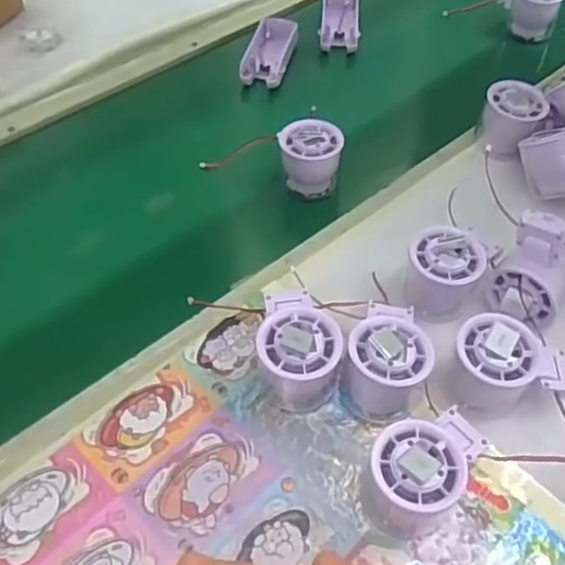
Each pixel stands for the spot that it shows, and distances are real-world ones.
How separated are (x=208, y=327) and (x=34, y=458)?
15.6 cm

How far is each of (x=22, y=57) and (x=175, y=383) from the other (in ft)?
1.475

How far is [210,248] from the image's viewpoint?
611 mm

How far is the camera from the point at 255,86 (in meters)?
0.751

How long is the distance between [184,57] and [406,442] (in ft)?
1.773

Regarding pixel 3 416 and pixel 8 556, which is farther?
pixel 3 416

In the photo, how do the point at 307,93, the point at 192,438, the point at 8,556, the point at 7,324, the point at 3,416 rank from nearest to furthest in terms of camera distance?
the point at 8,556
the point at 192,438
the point at 3,416
the point at 7,324
the point at 307,93

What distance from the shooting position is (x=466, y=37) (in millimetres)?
829

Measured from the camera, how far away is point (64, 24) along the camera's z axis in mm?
786

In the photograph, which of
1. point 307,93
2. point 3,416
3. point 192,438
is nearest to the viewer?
point 192,438

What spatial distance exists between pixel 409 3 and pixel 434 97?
0.477 ft

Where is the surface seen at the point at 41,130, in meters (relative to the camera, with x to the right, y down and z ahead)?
(-0.250, -0.159, 0.706)

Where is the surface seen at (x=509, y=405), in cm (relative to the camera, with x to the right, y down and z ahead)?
(16.5, 9.0, 48.7)

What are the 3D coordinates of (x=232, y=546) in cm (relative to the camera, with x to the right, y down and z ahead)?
(-3.1, 16.7, 42.9)

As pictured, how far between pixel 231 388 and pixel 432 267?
0.176 m

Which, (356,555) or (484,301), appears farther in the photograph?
(484,301)

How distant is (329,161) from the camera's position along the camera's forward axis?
0.614m

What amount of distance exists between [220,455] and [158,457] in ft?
0.137

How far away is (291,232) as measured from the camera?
647 millimetres

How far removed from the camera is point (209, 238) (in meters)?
0.613

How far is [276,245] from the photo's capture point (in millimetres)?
637

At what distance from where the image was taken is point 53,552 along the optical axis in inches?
16.65

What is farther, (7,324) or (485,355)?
(7,324)
